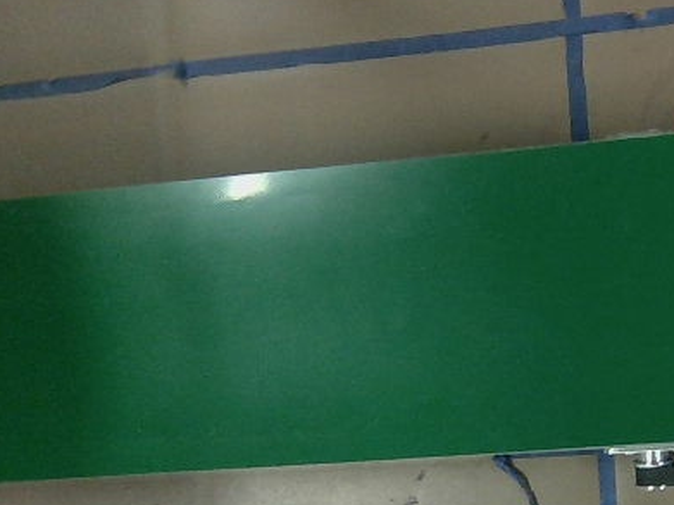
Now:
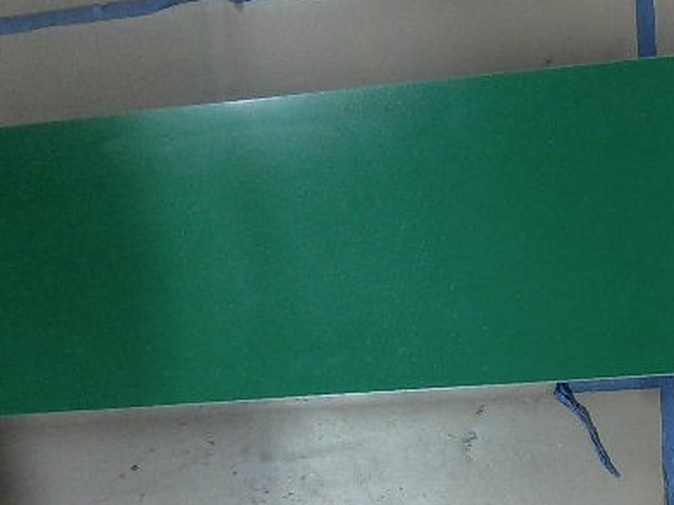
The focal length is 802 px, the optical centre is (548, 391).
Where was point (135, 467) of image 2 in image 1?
out of view
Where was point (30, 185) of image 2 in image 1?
out of view
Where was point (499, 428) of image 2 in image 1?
[440, 493]
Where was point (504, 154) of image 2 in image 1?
[436, 234]
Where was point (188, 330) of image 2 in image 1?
[128, 403]
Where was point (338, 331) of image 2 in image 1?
[275, 405]
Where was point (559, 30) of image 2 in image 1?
[498, 107]
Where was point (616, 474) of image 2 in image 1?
out of view
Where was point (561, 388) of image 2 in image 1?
[501, 454]
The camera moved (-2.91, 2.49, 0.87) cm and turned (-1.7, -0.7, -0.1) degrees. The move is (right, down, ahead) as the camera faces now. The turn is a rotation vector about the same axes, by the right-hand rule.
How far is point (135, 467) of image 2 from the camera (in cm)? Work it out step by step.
Same point in image 1: out of view, so can't triangulate
Depth by eye ≈ 49.8 cm
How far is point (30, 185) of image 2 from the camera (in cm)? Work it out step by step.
Same point in image 1: out of view, so can't triangulate
Depth by eye ≈ 41.5 cm
